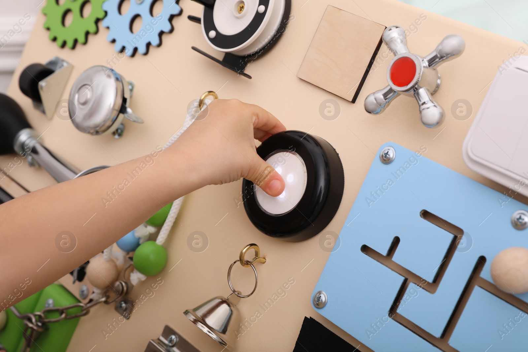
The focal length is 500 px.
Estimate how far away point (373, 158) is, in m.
0.324
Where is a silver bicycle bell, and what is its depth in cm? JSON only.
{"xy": [101, 102], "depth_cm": 39.9}
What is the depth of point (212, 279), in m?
0.357
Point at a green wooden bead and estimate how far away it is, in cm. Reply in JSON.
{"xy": [150, 258], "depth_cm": 36.0}
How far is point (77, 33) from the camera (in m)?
0.473
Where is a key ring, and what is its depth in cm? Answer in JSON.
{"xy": [232, 284], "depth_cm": 34.7}
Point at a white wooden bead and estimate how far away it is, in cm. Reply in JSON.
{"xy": [102, 272], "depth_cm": 38.1}
